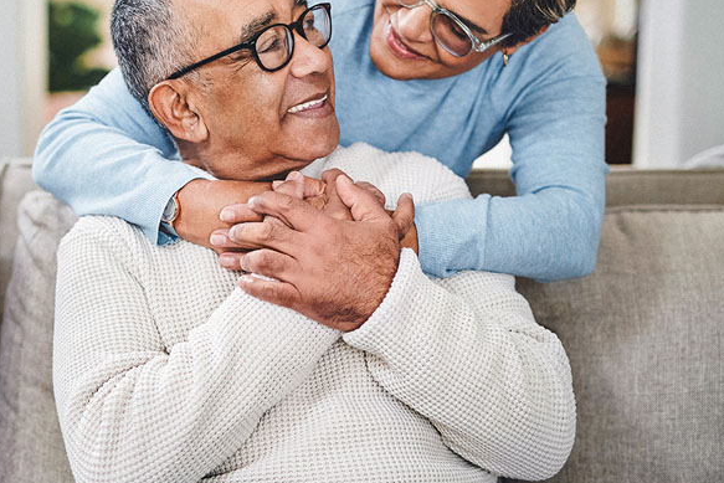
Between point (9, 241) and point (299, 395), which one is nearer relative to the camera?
point (299, 395)

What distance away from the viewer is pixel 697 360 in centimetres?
141

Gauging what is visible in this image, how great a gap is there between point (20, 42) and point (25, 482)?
2335 mm

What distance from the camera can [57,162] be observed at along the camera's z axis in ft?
4.07

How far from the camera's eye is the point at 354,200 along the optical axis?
1.13 m

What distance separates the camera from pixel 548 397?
1135mm

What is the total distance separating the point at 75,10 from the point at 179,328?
15.1 ft

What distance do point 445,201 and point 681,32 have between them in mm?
2695

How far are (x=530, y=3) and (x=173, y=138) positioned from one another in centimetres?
57

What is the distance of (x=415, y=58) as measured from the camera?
1.36 meters

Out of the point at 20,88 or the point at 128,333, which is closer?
the point at 128,333

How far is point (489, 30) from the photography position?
1.31 m

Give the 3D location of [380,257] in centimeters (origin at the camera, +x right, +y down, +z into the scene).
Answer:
(2, 2, 108)

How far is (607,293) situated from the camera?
1.45 meters

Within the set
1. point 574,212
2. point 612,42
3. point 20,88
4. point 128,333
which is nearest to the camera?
point 128,333

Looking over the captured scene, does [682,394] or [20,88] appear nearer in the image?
[682,394]

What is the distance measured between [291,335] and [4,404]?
586 millimetres

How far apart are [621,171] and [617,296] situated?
1.36 feet

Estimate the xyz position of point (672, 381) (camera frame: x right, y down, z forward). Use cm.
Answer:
(47, 22, 140)

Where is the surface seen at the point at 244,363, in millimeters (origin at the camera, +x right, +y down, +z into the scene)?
(-139, 143, 1020)

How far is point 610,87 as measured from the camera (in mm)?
5237

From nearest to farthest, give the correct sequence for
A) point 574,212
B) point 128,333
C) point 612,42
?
point 128,333 → point 574,212 → point 612,42

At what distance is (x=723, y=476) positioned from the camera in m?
1.39
